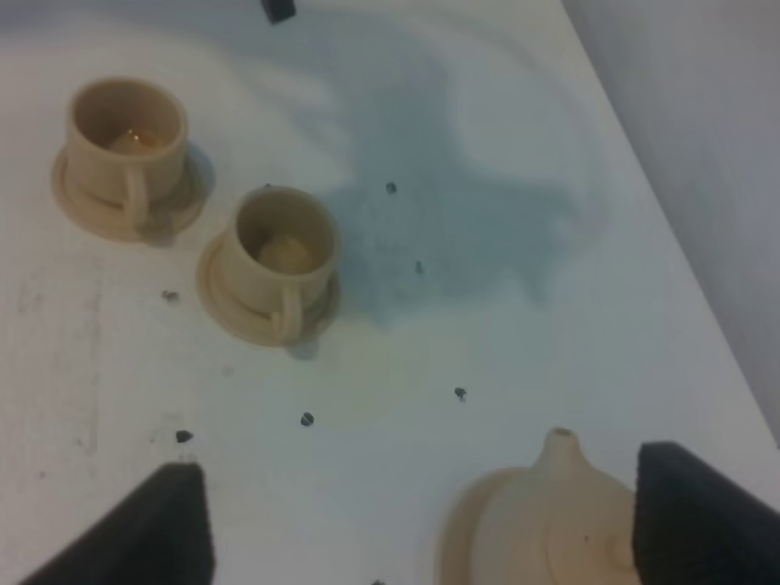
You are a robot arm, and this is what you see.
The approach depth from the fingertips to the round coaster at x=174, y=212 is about 27.3 cm.
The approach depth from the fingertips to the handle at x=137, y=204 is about 24.7 cm.
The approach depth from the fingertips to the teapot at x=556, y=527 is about 13.2 cm.
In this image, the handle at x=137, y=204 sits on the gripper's left.
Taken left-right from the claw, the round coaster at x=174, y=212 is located 10.6 cm left.
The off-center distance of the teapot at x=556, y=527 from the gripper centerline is 6.5 cm right.
